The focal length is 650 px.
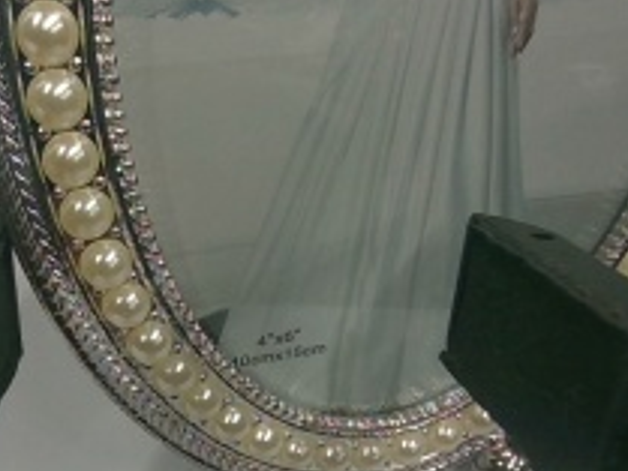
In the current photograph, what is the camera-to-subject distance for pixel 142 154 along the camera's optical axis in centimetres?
8.6

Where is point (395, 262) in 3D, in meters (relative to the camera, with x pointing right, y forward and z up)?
(0.013, 0.111, -0.005)

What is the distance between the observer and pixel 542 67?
0.382 feet

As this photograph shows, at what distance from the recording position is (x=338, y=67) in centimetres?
9.7

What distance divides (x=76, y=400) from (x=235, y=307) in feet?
0.219

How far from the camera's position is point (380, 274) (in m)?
0.110

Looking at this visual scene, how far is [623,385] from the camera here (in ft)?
0.254

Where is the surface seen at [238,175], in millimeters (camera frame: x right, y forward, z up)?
(-11, 94, 9)

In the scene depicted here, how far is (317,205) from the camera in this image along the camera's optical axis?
0.332 ft

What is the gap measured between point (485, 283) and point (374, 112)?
0.030m

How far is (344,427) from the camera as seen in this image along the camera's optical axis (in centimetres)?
11.0

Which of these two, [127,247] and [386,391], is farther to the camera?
[386,391]

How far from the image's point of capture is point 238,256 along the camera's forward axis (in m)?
0.096

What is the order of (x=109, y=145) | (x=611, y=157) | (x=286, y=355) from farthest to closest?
(x=611, y=157) → (x=286, y=355) → (x=109, y=145)

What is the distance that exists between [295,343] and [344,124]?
1.36 inches

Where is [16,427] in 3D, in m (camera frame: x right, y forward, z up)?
(-0.066, 0.133, -0.043)

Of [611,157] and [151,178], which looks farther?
[611,157]

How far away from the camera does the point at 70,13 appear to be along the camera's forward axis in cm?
7.5

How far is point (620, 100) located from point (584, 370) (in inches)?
2.44

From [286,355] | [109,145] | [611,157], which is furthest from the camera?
[611,157]

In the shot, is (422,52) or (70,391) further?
(70,391)

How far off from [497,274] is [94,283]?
0.056 m

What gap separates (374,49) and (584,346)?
1.94 inches
